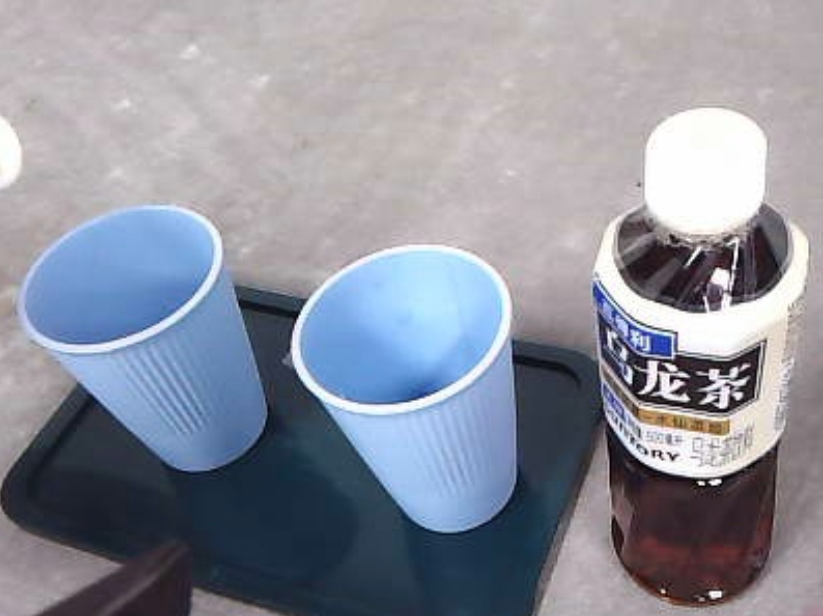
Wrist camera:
Query: Sideways adjustment for the ribbed blue plastic cup near [129, 301]? (Unit: m) Positive means right.
Result: -0.170
Query: How far are the tips of the gripper jaws from the bottle near [701, 270]? (Unit: m)
Result: 0.142
Query: Could you tell me how far to the left or right the tray near [295, 534] is from the fingers? (Unit: m) Count right as positive.
Result: -0.095
Query: In gripper-forward terms, how far away is the ribbed blue plastic cup near [129, 301] from the tips? (Unit: m)
Result: 0.295
Query: What advance is still needed to bring the fingertips level with the tray near [295, 534]? (Unit: m)
Result: 0.252
